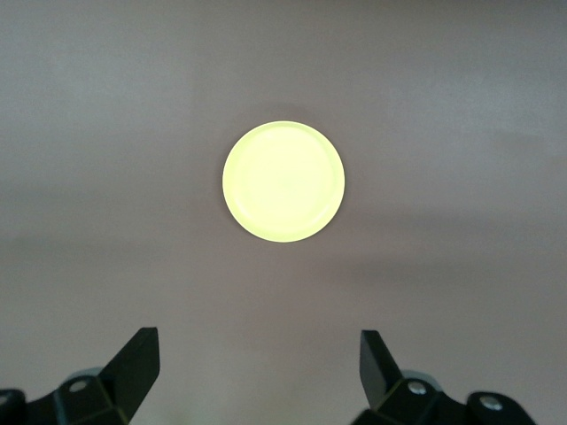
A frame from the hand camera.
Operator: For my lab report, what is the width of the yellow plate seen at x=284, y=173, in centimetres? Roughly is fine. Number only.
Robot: 19
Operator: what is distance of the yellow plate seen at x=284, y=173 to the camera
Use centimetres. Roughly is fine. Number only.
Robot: 53
